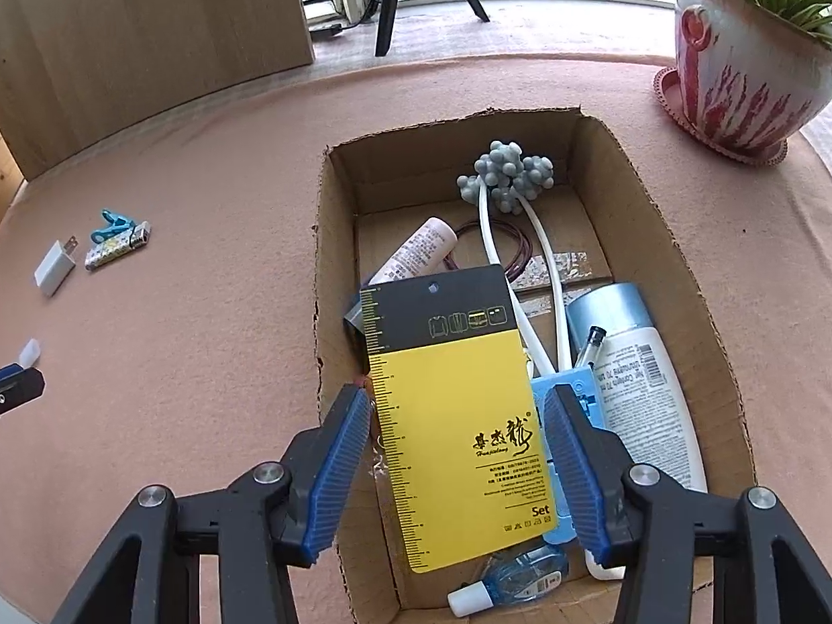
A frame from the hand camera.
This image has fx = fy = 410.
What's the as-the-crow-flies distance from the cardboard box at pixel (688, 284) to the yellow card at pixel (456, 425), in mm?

131

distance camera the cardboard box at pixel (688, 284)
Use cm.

17.4

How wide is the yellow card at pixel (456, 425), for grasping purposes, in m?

0.047

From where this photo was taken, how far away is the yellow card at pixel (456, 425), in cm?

11.7

